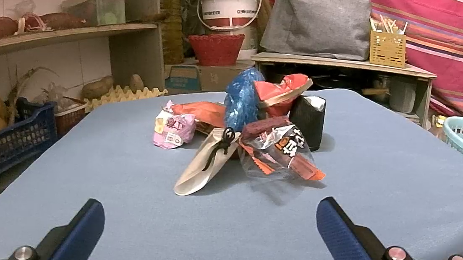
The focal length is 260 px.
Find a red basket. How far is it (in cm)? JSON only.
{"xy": [216, 49], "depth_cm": 97.1}
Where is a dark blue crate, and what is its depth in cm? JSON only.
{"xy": [36, 136], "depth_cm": 51.5}
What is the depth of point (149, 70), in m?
1.009
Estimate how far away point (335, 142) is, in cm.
37.7
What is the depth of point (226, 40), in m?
0.960
